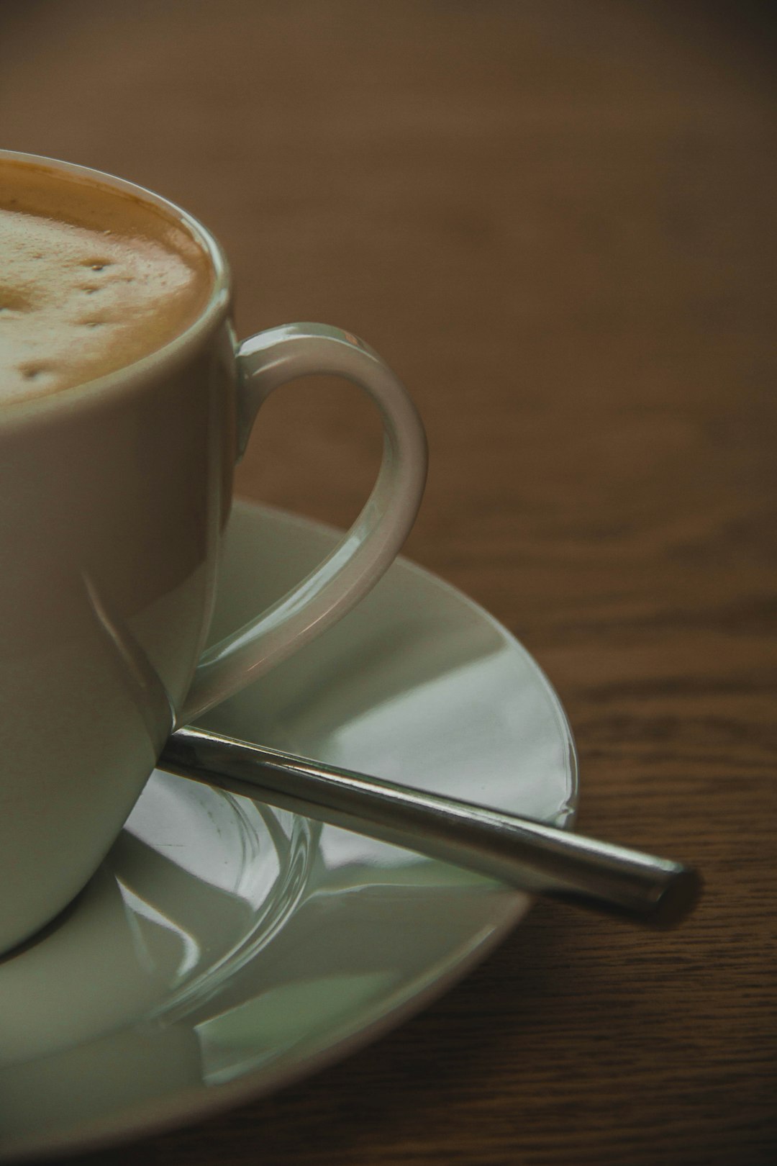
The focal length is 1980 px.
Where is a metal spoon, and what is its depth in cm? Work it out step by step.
Location: (443, 827)
Opposite edges: (167, 748), (694, 902)
Span in pixels = sqrt((694 - 167)^2 + (902 - 748)^2) = 549 px
Real span ≈ 6.7 cm
Depth = focal length * real span / span in pixels = 1980 * 6.7 / 549 = 24.2 cm
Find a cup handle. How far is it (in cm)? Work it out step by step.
Location: (366, 530)
Opposite edges: (198, 716), (362, 342)
Span in pixels = sqrt((362 - 198)^2 + (716 - 342)^2) = 408 px
Real span ≈ 5.4 cm
Depth = focal length * real span / span in pixels = 1980 * 5.4 / 408 = 26.2 cm
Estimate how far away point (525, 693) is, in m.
0.28
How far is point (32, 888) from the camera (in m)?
0.25
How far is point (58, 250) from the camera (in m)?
0.26
